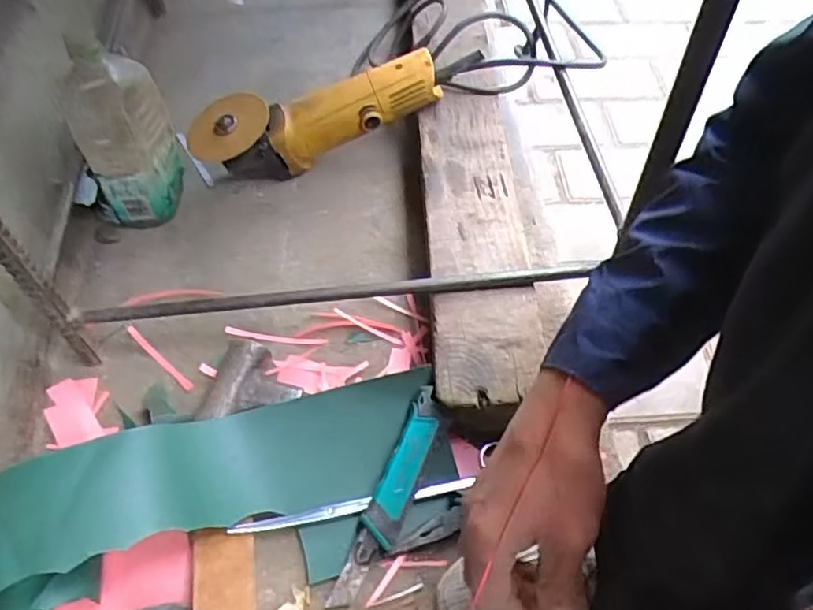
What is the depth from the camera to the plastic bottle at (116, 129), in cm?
63.6
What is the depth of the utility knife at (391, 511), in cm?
50.3
